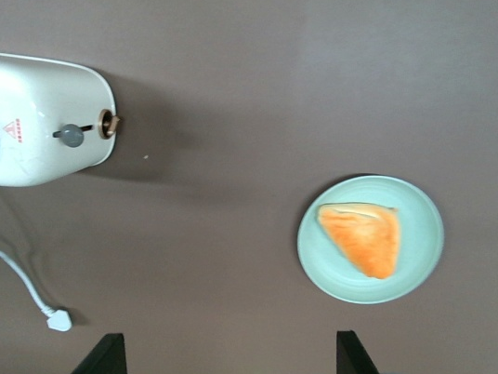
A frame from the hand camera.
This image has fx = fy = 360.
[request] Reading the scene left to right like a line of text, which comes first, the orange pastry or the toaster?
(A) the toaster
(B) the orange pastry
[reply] A
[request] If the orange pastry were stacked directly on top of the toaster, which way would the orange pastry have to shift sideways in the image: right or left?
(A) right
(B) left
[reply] B
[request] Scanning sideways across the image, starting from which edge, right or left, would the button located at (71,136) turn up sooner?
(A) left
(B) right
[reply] A
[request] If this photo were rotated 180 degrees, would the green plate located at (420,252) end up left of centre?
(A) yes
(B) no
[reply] A
